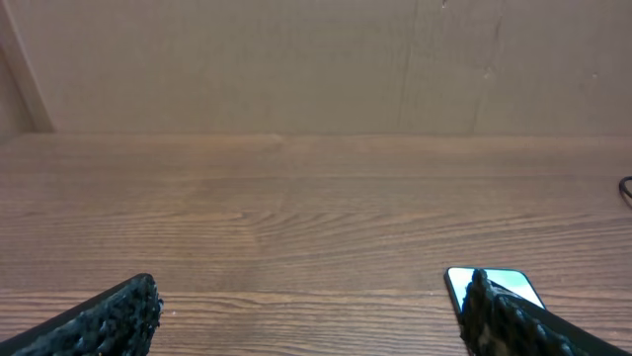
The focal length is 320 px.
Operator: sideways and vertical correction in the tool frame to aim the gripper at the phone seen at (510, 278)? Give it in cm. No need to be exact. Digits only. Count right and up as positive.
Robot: 18, -14
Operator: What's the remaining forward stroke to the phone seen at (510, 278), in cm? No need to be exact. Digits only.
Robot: 16
